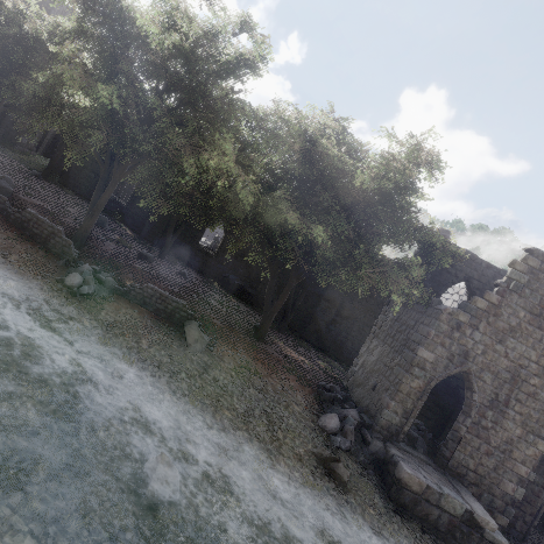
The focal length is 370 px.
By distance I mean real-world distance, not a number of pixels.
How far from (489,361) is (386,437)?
5.18 meters

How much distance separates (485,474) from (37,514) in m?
16.5

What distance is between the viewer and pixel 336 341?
30561 mm

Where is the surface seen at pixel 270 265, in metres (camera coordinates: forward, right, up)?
(19.32, -0.16, 0.44)

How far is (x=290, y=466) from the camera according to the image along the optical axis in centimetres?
1240

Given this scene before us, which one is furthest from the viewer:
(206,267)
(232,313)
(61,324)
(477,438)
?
(206,267)

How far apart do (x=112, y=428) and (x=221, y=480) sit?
124 inches

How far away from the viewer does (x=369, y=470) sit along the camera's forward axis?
15.1m

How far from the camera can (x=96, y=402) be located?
9.57m

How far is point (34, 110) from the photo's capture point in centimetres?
1705

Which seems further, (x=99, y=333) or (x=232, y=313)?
(x=232, y=313)

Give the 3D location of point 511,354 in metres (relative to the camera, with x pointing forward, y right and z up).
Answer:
(16.56, 9.49, -3.18)

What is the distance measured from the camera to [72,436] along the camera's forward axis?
8385 millimetres

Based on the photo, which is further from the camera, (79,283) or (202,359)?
(202,359)

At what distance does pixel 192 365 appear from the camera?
13.5 m

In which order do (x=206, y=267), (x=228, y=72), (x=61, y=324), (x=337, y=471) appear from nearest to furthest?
(x=61, y=324) → (x=337, y=471) → (x=228, y=72) → (x=206, y=267)

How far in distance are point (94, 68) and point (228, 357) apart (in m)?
12.1

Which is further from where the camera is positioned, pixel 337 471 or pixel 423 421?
pixel 423 421

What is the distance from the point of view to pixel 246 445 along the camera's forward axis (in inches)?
468

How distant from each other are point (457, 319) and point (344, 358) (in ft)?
49.6

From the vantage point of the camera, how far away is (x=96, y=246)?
1657cm

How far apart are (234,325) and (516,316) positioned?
11.9 meters

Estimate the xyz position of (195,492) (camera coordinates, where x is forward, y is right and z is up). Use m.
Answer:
(9.31, -1.90, -5.17)
